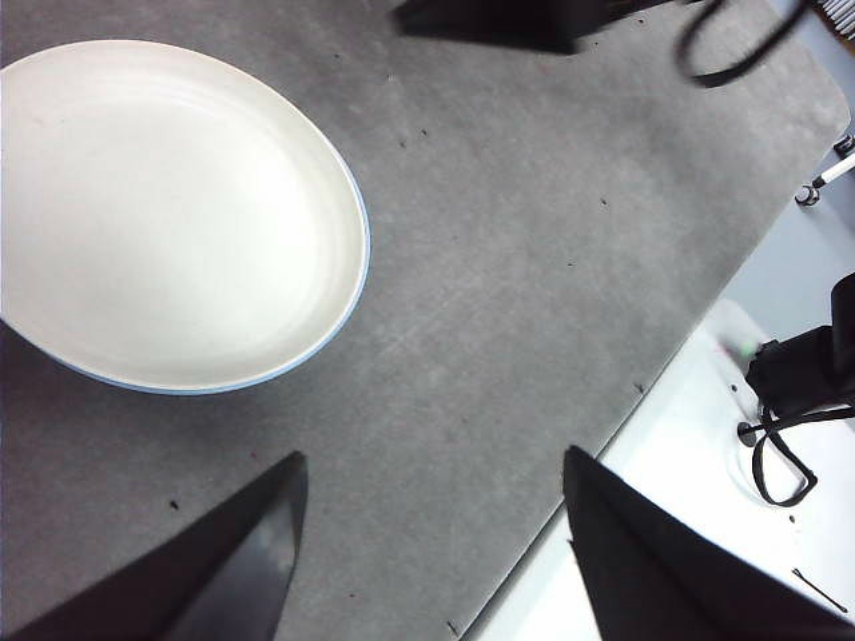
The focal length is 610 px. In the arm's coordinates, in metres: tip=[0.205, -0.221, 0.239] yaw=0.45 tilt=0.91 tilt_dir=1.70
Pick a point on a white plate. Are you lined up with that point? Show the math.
White plate: pixel (185, 223)
Going straight down, the gripper lands at: (273, 573)
Offset right in the image ≈ -0.073 m
Offset up in the image ≈ 0.168 m
Image right, in the arm's axes = (cos(yaw), sin(yaw)) = (cos(0.45), sin(0.45)) = (0.900, 0.435)
Image up, in the arm's axes = (-sin(yaw), cos(yaw)) = (-0.435, 0.900)
Move = offset right × image right + offset up × image up = -0.073 × (0.900, 0.435) + 0.168 × (-0.435, 0.900) = (-0.139, 0.119) m
New position = tip + move = (0.205, -0.221) + (-0.139, 0.119) = (0.066, -0.102) m
Length of the move = √((-0.139)² + 0.119²) = 0.183 m
Lined up (within 0.02 m)? 0.183 ≥ 0.02, so no
